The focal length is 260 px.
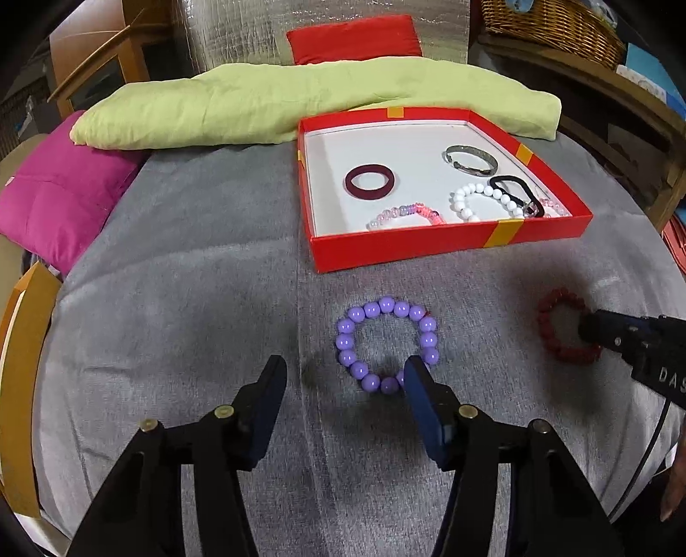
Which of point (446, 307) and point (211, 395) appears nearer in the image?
point (211, 395)

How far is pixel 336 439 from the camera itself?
11.6cm

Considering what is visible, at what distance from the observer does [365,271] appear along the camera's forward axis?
0.17 meters

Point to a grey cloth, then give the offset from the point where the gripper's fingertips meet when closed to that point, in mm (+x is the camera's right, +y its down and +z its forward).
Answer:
(171, 300), offset (-134, -30, 45)

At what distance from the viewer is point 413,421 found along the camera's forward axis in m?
0.12

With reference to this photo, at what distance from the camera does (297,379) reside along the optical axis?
13.6 cm

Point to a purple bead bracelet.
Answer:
(388, 344)

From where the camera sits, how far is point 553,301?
5.56 inches

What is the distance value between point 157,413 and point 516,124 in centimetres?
58.3

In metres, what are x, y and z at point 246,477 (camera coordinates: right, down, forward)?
(-0.050, 0.095, 0.105)

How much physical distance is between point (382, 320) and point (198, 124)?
1.157 ft

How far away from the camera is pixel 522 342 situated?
13.1 centimetres

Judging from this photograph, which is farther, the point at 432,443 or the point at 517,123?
the point at 517,123

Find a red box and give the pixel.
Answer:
[429,248]

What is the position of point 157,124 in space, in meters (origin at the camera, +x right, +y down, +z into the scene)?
(-0.265, -0.243, 0.247)

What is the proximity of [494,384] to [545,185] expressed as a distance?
24.5 centimetres

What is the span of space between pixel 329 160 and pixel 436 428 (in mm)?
273

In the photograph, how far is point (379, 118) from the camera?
312 millimetres

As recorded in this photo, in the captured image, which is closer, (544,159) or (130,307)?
(130,307)

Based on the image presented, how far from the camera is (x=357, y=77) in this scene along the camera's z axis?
0.29m
